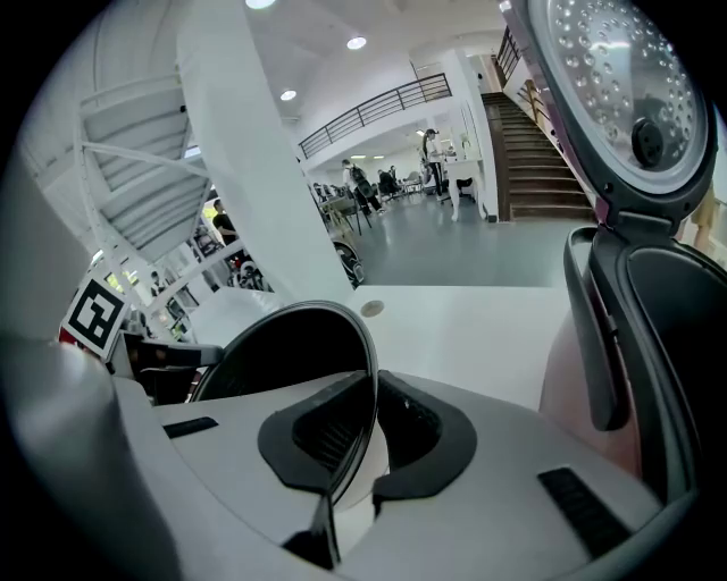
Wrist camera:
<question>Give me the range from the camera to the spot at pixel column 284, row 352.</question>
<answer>17.2 centimeters.</answer>
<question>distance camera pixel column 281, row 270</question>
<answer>56.2 centimeters.</answer>
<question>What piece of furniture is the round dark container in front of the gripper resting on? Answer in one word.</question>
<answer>Table</answer>
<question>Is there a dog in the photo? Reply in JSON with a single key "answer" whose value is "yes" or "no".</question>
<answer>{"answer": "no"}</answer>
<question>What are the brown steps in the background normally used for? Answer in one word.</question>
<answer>Climbing</answer>
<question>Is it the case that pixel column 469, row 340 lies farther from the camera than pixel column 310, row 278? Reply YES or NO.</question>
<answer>NO.</answer>
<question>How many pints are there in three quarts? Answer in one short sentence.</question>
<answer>There are six pints in three quarts.</answer>
